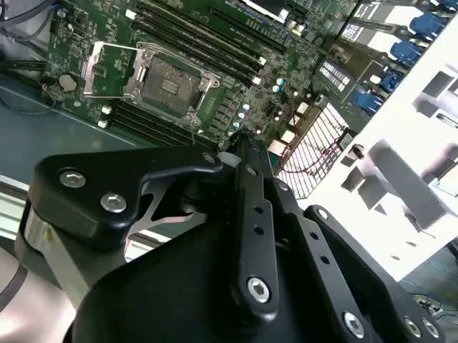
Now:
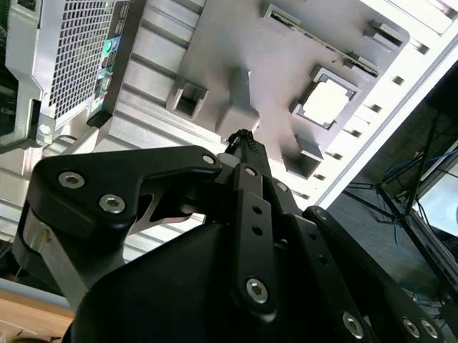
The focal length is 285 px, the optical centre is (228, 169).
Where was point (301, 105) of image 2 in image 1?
[437, 179]
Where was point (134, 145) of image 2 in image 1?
hidden
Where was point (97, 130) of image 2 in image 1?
hidden
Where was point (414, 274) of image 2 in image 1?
[442, 286]
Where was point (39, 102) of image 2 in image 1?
hidden
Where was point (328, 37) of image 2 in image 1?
out of view
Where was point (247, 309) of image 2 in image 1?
on the gripper
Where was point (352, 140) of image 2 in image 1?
out of view
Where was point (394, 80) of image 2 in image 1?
out of view
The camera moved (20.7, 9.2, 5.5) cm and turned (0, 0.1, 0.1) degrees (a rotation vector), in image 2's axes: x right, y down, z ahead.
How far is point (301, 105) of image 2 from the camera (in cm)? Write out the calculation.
Match in image 1: (437, 179)
Lens distortion: small
Corrected for the turn = (437, 179) rotated by (0, -0.1, -0.1) degrees = (436, 179)
Parallax in x = 436 - 301 = 135 px
Pixels from centre = 436 - 228 = 208 px
Depth = (focal length * move right - pixels from centre * move ahead) / parallax = (285 * 20.7 - 208 * 5.5) / 135 = (5899.5 - 1144) / 135 = 4755.5 / 135 = 35.2 cm
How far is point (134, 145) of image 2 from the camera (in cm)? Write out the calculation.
Match in image 1: hidden, so can't triangulate
Depth ~ 40.0 cm
